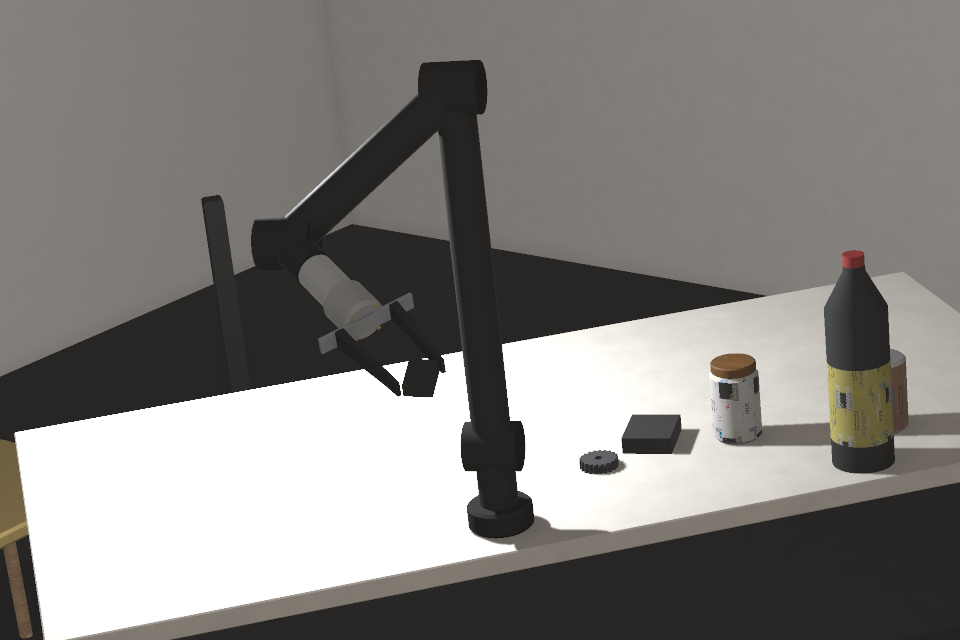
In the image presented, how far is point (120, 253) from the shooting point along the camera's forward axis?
7.000 m

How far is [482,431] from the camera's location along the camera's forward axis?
3.206m

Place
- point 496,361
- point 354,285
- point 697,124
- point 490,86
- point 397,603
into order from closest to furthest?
point 354,285
point 496,361
point 397,603
point 697,124
point 490,86

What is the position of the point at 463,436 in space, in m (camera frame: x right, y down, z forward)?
(-0.022, 0.158, 3.218)

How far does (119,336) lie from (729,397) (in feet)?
12.437

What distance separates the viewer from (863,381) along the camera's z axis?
3.270 metres

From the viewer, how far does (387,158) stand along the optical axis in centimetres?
304.4

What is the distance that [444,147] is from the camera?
306.8 centimetres

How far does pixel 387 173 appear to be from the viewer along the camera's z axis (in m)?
3.058

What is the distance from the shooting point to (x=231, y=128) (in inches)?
286.04

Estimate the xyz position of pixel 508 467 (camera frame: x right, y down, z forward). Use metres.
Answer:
(0.039, 0.200, 3.215)

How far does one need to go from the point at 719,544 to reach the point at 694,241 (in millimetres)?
1729

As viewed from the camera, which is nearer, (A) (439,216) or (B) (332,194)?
(B) (332,194)

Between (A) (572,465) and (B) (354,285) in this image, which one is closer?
(B) (354,285)

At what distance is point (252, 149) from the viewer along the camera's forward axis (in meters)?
7.347

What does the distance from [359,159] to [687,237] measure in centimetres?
385.6

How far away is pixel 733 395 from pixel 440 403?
0.524 m
